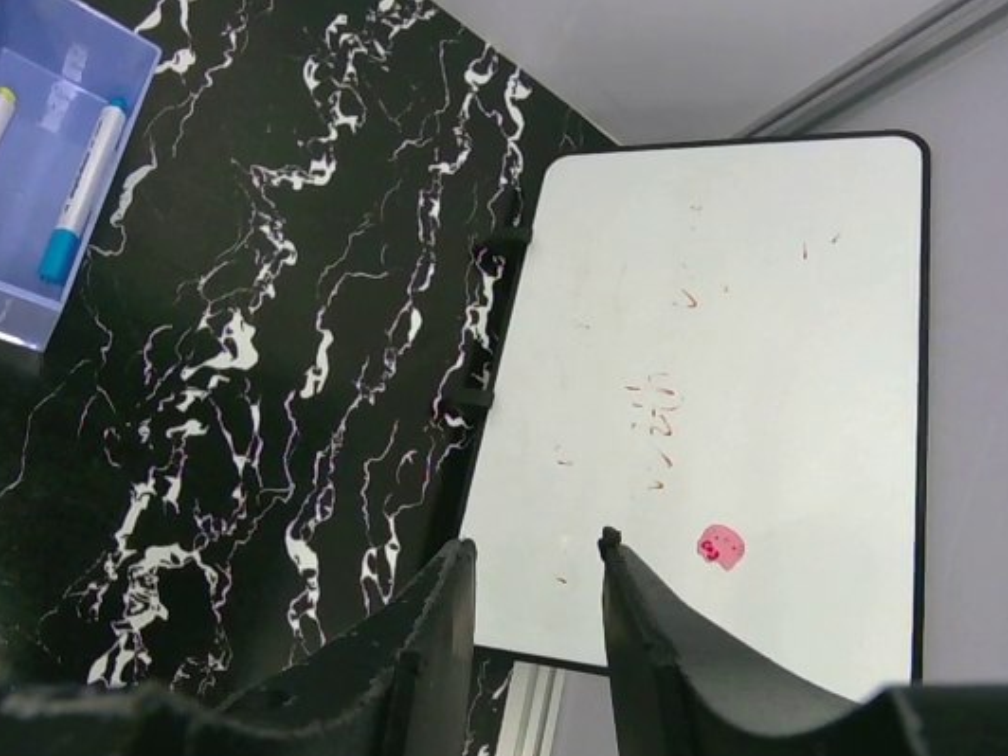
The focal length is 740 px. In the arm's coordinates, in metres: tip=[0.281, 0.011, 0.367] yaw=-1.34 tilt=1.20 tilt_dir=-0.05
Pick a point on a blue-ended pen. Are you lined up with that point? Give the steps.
Blue-ended pen: pixel (54, 252)
Spot straight below the gripper: (187, 614)
Offset right in the image: about -0.093 m
Offset up in the image: about 0.195 m
Image right, in the arm's axes = (cos(yaw), sin(yaw)) = (cos(-1.34), sin(-1.34)) = (0.229, -0.973)
Image up, in the arm's axes = (-sin(yaw), cos(yaw)) = (0.973, 0.229)
Move = offset right * image right + offset up * image up = -0.093 * (0.229, -0.973) + 0.195 * (0.973, 0.229) = (0.168, 0.135) m
New position = tip + move = (0.281, 0.011) + (0.168, 0.135) = (0.449, 0.146) m
Distance to move = sqrt(0.168^2 + 0.135^2) = 0.216 m
Lined up (within 0.02 m)? 0.216 >= 0.02, so no
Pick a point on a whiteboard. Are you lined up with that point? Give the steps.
Whiteboard: pixel (711, 360)
Spot straight below the gripper: (187, 614)
Offset right in the image: about 0.291 m
Offset up in the image: about 0.172 m
Image right, in the arm's axes = (cos(yaw), sin(yaw)) = (cos(-1.34), sin(-1.34)) = (0.229, -0.973)
Image up, in the arm's axes = (-sin(yaw), cos(yaw)) = (0.973, 0.229)
Move = offset right * image right + offset up * image up = 0.291 * (0.229, -0.973) + 0.172 * (0.973, 0.229) = (0.234, -0.244) m
New position = tip + move = (0.281, 0.011) + (0.234, -0.244) = (0.515, -0.233) m
Distance to move = sqrt(0.234^2 + (-0.244)^2) = 0.338 m
Lined up (within 0.02 m)? 0.338 >= 0.02, so no
